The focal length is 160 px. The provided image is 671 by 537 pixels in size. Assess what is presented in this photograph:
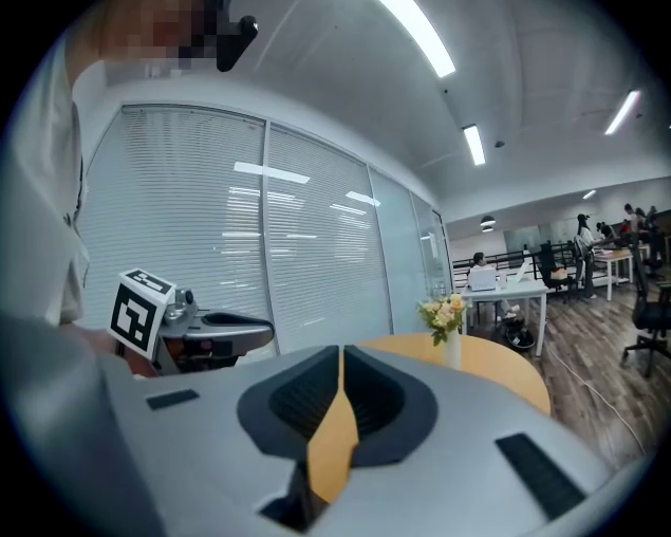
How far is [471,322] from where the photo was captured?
2238 millimetres

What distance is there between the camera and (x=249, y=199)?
2.664ft

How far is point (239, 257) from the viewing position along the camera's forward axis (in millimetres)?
756

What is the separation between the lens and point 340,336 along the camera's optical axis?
3.568ft

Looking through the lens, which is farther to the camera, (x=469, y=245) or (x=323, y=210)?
(x=469, y=245)

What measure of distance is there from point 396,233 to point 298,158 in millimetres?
1313

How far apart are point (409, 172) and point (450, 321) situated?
2937mm

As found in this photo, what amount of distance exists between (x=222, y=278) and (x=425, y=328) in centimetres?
249.5

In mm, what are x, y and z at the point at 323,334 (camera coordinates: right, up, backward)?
(-78, -435, -1004)

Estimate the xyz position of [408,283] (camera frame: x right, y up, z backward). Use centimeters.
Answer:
(88.3, -18.8, -181.8)

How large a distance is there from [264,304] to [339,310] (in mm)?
519

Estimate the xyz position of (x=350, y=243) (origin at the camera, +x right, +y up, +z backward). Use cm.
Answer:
(11.9, 20.0, -126.0)

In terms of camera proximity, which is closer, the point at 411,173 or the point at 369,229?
the point at 369,229

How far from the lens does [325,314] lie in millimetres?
1033

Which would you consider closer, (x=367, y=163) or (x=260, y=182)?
(x=260, y=182)

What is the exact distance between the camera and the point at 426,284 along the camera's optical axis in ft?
7.327

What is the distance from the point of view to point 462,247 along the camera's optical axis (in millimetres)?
5238

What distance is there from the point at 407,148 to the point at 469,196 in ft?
6.911

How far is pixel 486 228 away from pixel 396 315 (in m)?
6.033

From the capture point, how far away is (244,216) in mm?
789

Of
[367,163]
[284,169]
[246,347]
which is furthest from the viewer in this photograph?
[367,163]

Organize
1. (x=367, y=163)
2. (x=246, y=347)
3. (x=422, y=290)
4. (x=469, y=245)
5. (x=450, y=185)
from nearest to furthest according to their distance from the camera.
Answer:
(x=246, y=347), (x=367, y=163), (x=422, y=290), (x=450, y=185), (x=469, y=245)

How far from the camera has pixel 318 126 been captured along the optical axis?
120.9 cm
